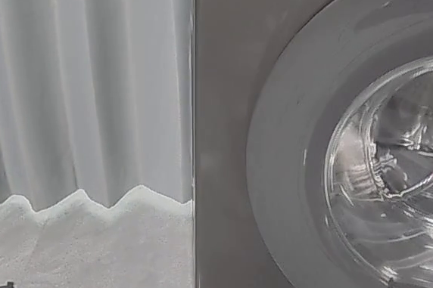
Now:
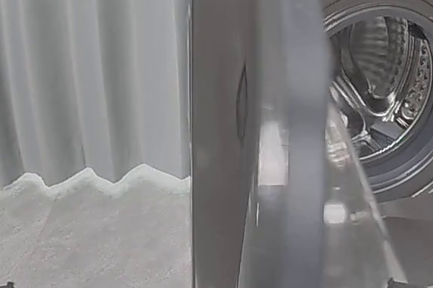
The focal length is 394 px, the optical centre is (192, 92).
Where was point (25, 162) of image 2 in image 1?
[11, 184]
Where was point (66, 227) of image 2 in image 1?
[54, 260]
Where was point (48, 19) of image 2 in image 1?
[33, 27]
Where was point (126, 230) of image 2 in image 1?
[121, 264]
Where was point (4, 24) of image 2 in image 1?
out of view
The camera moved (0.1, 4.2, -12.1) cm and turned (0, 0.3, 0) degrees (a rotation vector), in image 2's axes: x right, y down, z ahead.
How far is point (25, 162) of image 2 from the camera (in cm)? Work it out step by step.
In image 1: (11, 184)
Lens distortion: too large to triangulate
Estimated depth ≈ 121.3 cm
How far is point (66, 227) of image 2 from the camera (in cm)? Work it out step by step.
In image 1: (54, 260)
Lens distortion: too large to triangulate
Estimated depth ≈ 101.3 cm
